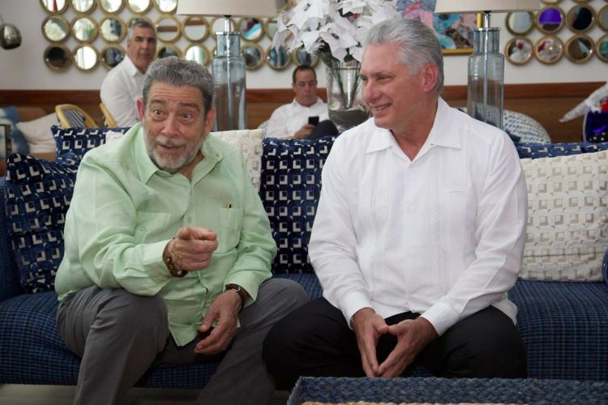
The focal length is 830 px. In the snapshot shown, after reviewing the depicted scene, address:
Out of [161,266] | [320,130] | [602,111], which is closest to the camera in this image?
[161,266]

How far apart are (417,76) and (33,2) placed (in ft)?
19.2

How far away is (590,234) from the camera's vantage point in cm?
269

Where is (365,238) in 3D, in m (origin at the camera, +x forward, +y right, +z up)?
(2.29, 0.17, -0.10)

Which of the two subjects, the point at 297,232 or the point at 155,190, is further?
the point at 297,232

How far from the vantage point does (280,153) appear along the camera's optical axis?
2918mm

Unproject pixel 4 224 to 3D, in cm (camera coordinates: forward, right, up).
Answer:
(261, -95, -7)

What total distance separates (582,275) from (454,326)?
825 millimetres

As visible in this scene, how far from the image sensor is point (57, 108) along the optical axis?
4469 millimetres

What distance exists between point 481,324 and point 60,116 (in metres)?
3.04

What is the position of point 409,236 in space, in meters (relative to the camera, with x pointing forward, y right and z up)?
(2.20, 0.28, -0.09)

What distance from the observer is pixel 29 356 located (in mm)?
2424

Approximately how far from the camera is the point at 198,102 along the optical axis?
7.55 ft

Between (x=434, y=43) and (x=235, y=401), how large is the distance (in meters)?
1.11

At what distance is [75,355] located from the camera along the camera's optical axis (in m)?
2.40

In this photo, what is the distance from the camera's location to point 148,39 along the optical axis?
18.2 feet

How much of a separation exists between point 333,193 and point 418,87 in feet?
1.23

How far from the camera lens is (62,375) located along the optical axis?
2.41 metres

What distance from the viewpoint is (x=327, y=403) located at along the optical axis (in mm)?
1561

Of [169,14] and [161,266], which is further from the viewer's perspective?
[169,14]

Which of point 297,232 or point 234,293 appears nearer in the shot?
point 234,293

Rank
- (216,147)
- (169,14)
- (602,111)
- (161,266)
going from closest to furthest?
1. (161,266)
2. (216,147)
3. (602,111)
4. (169,14)

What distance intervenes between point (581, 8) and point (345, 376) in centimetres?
550
